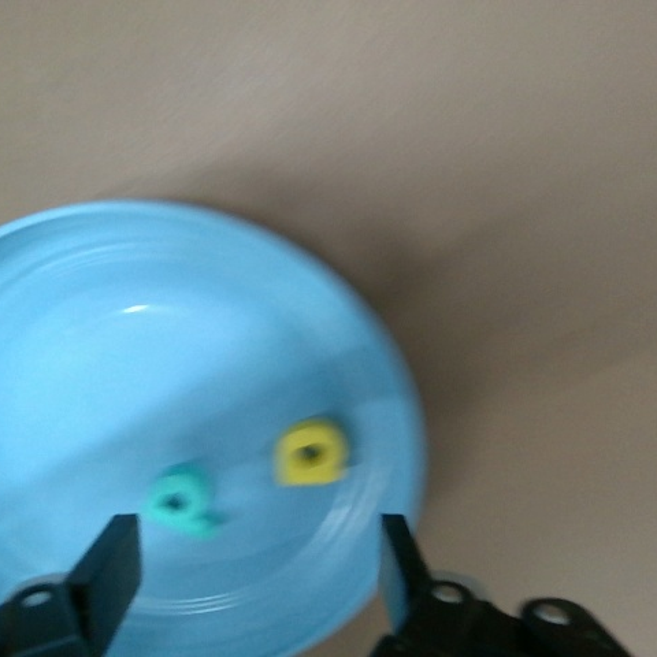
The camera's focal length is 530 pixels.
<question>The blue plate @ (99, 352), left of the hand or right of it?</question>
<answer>Left.</answer>
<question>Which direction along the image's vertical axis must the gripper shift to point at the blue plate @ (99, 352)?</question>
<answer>Up.</answer>
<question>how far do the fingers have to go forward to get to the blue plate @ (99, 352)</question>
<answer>3.9 cm.</answer>
